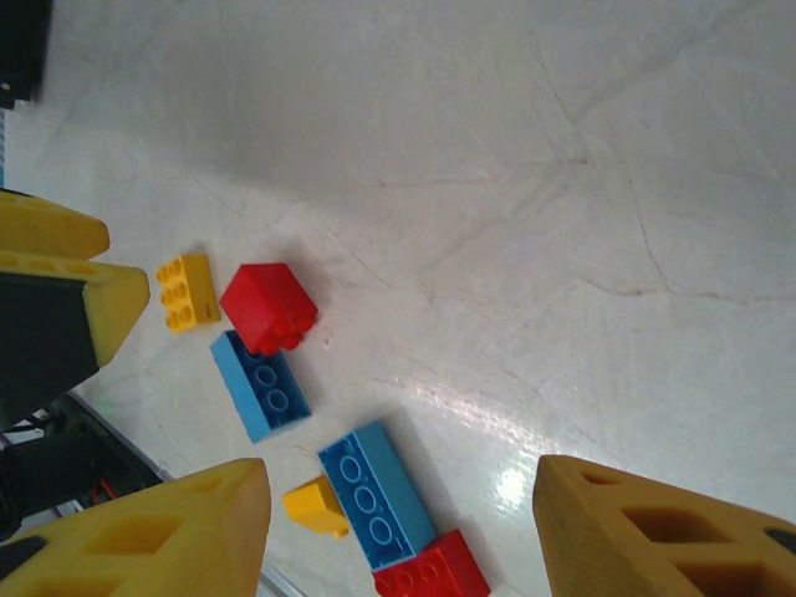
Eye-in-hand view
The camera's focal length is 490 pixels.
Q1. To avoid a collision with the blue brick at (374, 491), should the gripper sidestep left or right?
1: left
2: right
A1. 2: right

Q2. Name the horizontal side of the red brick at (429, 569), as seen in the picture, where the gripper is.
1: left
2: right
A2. 1: left

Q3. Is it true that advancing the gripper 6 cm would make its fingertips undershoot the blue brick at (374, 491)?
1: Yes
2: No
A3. 1: Yes

